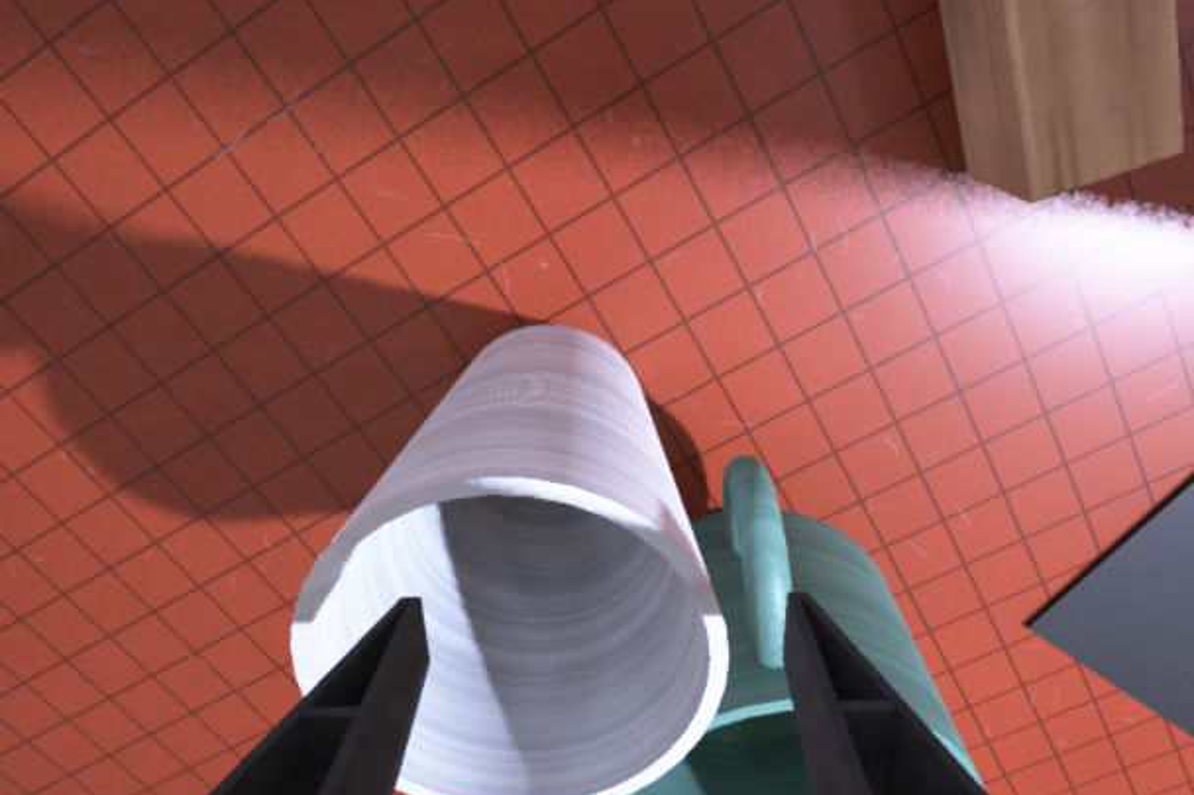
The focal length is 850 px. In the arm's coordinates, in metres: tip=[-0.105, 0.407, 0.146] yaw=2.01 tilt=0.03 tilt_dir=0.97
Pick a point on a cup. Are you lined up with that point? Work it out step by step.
Cup: pixel (531, 585)
Spot straight below the gripper: (608, 366)
Error right in the image: about -0.019 m
Error up in the image: about -0.041 m
Image right, in the arm's axes = (cos(yaw), sin(yaw)) = (cos(2.01), sin(2.01)) = (-0.425, 0.905)
Image up, in the arm's axes = (-sin(yaw), cos(yaw)) = (-0.905, -0.425)
Move = error right * image right + error up * image up = -0.019 * (-0.425, 0.905) + (-0.041) * (-0.905, -0.425) = (0.045, 0.000) m
New position = tip + move = (-0.105, 0.407) + (0.045, 0.000) = (-0.060, 0.407) m
Length of the move = sqrt(0.045^2 + 0.000^2) = 0.045 m
Lined up (within 0.02 m)? 0.045 >= 0.02, so no
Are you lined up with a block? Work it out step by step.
Block: pixel (1061, 71)
Spot straight below the gripper: (608, 366)
Error right in the image: about 0.089 m
Error up in the image: about 0.072 m
Image right, in the arm's axes = (cos(yaw), sin(yaw)) = (cos(2.01), sin(2.01)) = (-0.425, 0.905)
Image up, in the arm's axes = (-sin(yaw), cos(yaw)) = (-0.905, -0.425)
Move = error right * image right + error up * image up = 0.089 * (-0.425, 0.905) + 0.072 * (-0.905, -0.425) = (-0.103, 0.050) m
New position = tip + move = (-0.105, 0.407) + (-0.103, 0.050) = (-0.208, 0.457) m
Length of the move = sqrt((-0.103)^2 + 0.050^2) = 0.114 m
Lined up (within 0.02 m)? 0.114 >= 0.02, so no
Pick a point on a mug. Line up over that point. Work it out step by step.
Mug: pixel (753, 768)
Spot straight below the gripper: (608, 366)
Error right in the image: about 0.044 m
Error up in the image: about -0.134 m
Image right, in the arm's axes = (cos(yaw), sin(yaw)) = (cos(2.01), sin(2.01)) = (-0.425, 0.905)
Image up, in the arm's axes = (-sin(yaw), cos(yaw)) = (-0.905, -0.425)
Move = error right * image right + error up * image up = 0.044 * (-0.425, 0.905) + (-0.134) * (-0.905, -0.425) = (0.103, 0.097) m
New position = tip + move = (-0.105, 0.407) + (0.103, 0.097) = (-0.002, 0.504) m
Length of the move = sqrt(0.103^2 + 0.097^2) = 0.141 m
Already lined up (within 0.02 m)? 0.141 >= 0.02, so no
